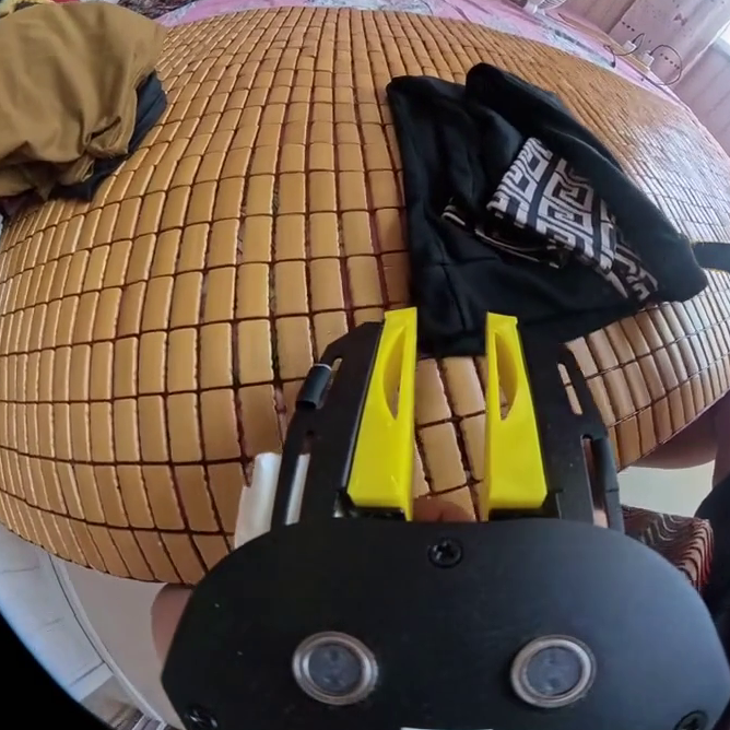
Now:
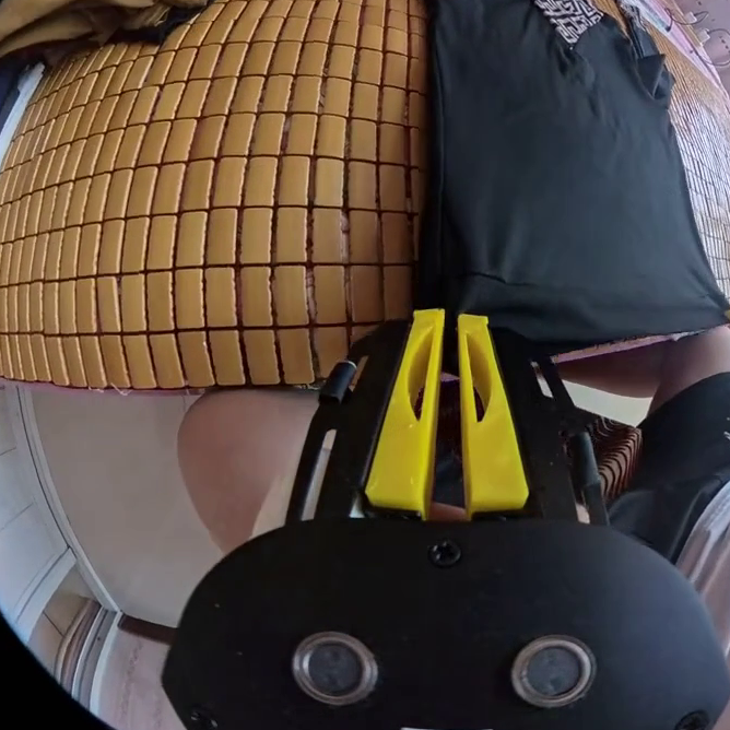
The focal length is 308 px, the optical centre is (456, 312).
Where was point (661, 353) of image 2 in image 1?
[711, 413]
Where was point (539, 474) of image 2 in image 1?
on the gripper
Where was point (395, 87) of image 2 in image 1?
[324, 212]
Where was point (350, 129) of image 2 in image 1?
[275, 277]
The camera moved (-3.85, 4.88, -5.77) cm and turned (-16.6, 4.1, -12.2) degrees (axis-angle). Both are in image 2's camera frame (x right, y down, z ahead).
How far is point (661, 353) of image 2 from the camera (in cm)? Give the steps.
In image 1: (711, 413)
Lens distortion: too large to triangulate
Depth by eye: about 53.4 cm
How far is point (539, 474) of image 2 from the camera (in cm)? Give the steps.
In image 1: it moves with the camera, so can't triangulate
Depth by eye: about 6.5 cm
